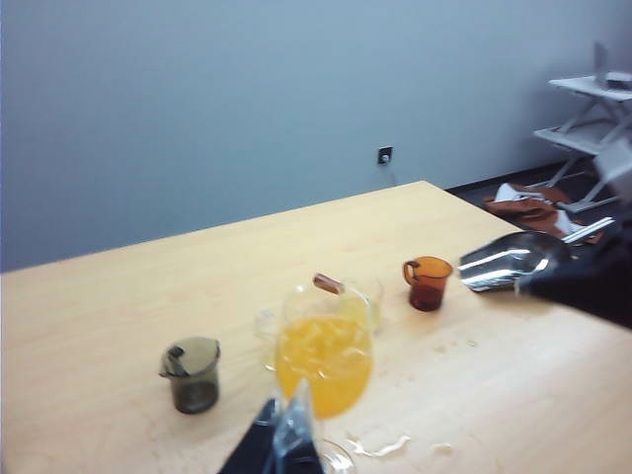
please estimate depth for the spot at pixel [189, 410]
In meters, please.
The depth is 0.48 metres.
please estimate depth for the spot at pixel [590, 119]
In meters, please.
The depth is 3.07 metres.
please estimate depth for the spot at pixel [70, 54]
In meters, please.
The depth is 1.49 metres.
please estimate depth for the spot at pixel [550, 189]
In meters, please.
The depth is 2.96 metres.
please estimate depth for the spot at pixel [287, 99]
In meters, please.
The depth is 2.02 metres.
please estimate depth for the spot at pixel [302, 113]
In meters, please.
The depth is 2.09 metres.
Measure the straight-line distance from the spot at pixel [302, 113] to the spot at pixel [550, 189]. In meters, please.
Just about 1.82 metres.
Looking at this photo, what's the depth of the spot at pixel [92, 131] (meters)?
Somewhere near 1.63 metres.
